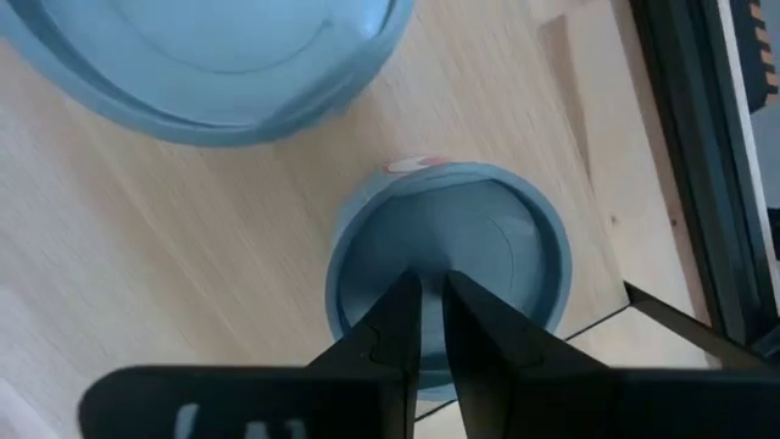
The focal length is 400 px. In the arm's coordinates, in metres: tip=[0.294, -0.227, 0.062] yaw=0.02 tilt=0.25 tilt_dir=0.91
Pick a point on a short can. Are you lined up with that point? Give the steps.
Short can: at (451, 261)
Where the gripper would land: (412, 262)
Gap right in the picture ≈ 0.005 m
Gap up in the picture ≈ 0.008 m
Picture right, in the arm's axes = (cos(yaw), sin(yaw)) = (cos(0.02), sin(0.02)) = (1.000, 0.020)
Picture up, in the arm's axes = (-sin(yaw), cos(yaw)) = (-0.020, 1.000)
Move = gap right × picture right + gap up × picture up = 0.005 × (1.000, 0.020) + 0.008 × (-0.020, 1.000) = (0.005, 0.008) m
Goal = tip + move = (0.294, -0.227) + (0.005, 0.008) = (0.299, -0.219) m
Distance to move = √(0.005² + 0.008²) = 0.009 m
Lined up (within 0.02 m)? 0.009 < 0.02, so yes
